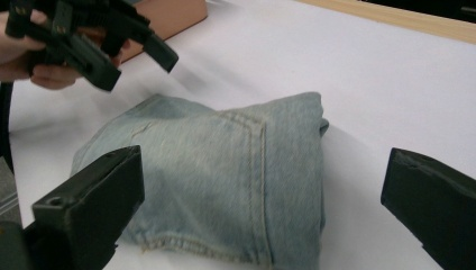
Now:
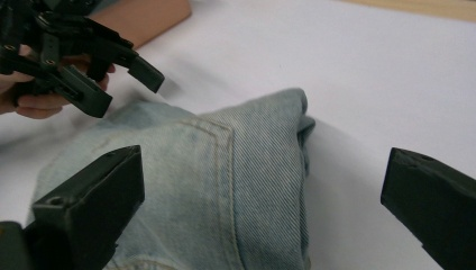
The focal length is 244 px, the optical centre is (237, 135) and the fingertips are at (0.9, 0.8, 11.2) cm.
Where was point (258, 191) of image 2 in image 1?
[286, 176]
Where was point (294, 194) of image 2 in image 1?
[317, 179]
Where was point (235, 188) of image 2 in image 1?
[266, 172]
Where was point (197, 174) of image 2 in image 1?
[232, 159]
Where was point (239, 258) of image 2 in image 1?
[265, 234]
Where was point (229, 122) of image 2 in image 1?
[261, 116]
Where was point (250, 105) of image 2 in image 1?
[278, 103]
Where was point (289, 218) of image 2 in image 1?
[312, 199]
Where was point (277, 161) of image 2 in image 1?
[304, 151]
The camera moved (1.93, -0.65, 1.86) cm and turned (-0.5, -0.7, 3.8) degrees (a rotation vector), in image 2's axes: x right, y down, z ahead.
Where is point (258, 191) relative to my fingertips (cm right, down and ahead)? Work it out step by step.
Same point in image 1: (286, 176)
Lens distortion: small
Corrected for the turn = (286, 176) rotated by (0.5, 0.7, -3.8) degrees = (292, 170)
Parallax in x = 292 − 258 = 34 px
Pixels from centre = 292 − 237 = 55 px
Depth = (focal length × move right − pixels from centre × move ahead) / parallax = (244 × 1.93 − 55 × 1.86) / 34 = (470.92 − 102.3) / 34 = 368.62 / 34 = 10.8 cm
Right of the camera = (x − centre x) × depth / focal length = (258 − 237) × 10.8 / 244 = 0.9 cm
Down from the camera = (y − centre y) × depth / focal length = (191 − 135) × 10.8 / 244 = 2.5 cm
Offset = (right, down, depth) − fingertips = (0.9, 2.5, 10.8) − (0.9, 0.8, 11.2) = (0.0, 1.7, -0.4) cm
Between the fingers? maybe
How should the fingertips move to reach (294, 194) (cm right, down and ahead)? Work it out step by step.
Same point in image 1: (317, 179)
Lens distortion: small
Corrected for the turn = (317, 179) rotated by (0.5, 0.7, -3.8) degrees = (323, 171)
Parallax in x = 323 − 294 = 29 px
Pixels from centre = 323 − 237 = 86 px
Depth = (focal length × move right − pixels from centre × move ahead) / parallax = (244 × 1.93 − 86 × 1.86) / 29 = (470.92 − 159.96) / 29 = 310.96 / 29 = 10.7 cm
Right of the camera = (x − centre x) × depth / focal length = (294 − 237) × 10.7 / 244 = 2.5 cm
Down from the camera = (y − centre y) × depth / focal length = (194 − 135) × 10.7 / 244 = 2.6 cm
Offset = (right, down, depth) − fingertips = (2.5, 2.6, 10.7) − (0.9, 0.8, 11.2) = (1.6, 1.8, -0.5) cm
Between the fingers? maybe
